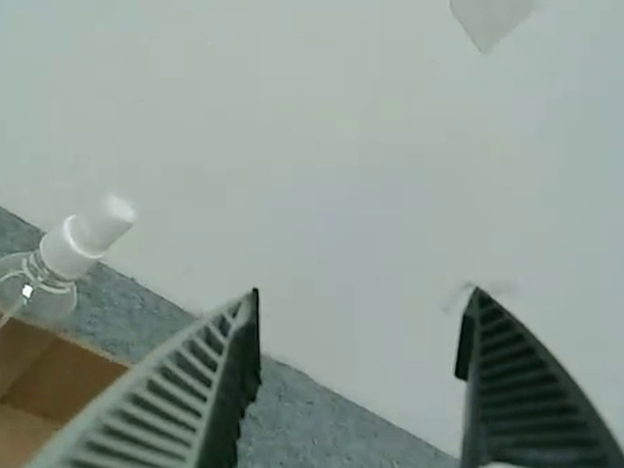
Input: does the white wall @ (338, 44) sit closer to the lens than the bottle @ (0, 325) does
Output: No.
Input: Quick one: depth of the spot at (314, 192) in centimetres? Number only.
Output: 56.1
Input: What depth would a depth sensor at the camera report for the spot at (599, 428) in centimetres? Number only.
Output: 9.1
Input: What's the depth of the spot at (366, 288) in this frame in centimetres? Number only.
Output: 63.0
